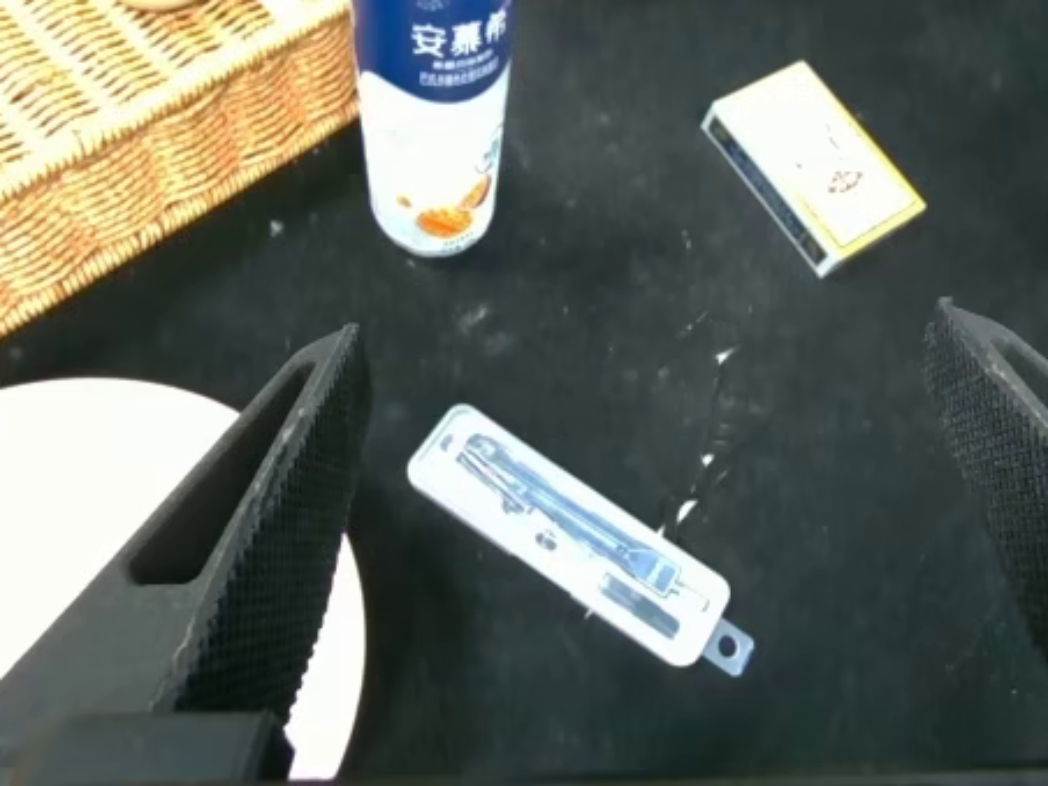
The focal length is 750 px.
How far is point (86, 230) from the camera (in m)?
0.266
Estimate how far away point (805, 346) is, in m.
0.335
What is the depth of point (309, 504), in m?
0.097
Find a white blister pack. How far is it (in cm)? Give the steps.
Position in the image: (634, 578)
Endpoints: (428, 438), (750, 657)
Size in pixels = sqrt((750 - 428)**2 + (657 - 438)**2) = 389 px
True size ~ 14.5 cm
Distance = focal length * true size / size in pixels = 750 * 14.5 / 389 = 28.0 cm
